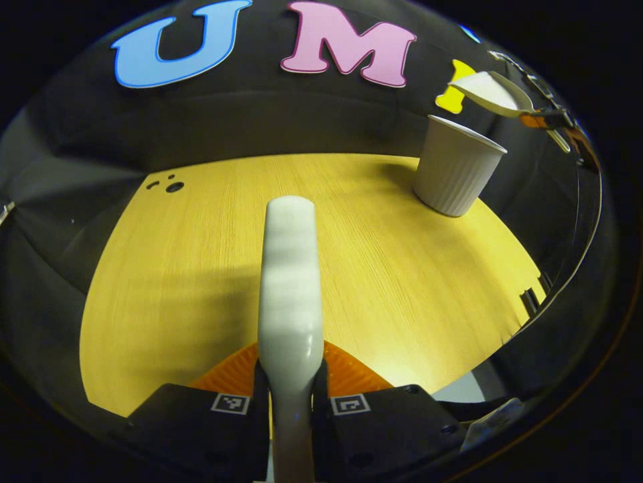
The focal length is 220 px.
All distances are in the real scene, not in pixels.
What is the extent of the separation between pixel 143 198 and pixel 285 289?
0.618 metres

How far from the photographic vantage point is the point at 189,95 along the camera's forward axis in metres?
0.348

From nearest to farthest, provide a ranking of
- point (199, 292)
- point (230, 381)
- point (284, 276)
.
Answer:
point (230, 381), point (284, 276), point (199, 292)

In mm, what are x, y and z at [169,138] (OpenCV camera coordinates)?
(-423, -350, 438)

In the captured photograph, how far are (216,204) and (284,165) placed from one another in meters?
0.260

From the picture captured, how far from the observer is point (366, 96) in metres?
0.473

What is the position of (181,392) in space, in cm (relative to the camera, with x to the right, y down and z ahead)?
(-5.3, 7.0, 5.1)

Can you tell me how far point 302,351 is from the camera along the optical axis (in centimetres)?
9.5

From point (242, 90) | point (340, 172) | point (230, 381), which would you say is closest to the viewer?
point (230, 381)

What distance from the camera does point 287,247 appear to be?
12.7 centimetres

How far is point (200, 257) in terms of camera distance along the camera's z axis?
13.29 inches

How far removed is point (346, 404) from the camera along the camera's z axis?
0.202ft

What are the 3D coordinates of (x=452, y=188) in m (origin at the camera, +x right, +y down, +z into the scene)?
(0.319, -0.143, 0.431)

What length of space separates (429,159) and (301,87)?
39.1 cm

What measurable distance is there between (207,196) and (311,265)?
462 mm

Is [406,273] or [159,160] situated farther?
[159,160]

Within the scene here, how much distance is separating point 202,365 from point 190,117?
2.103 feet

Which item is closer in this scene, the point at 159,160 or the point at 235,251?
the point at 235,251

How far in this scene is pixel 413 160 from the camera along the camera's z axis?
2.440 ft

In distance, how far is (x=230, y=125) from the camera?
483 millimetres

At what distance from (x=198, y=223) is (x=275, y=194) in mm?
196

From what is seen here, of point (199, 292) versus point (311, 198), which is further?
point (311, 198)

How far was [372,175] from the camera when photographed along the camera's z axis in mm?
600
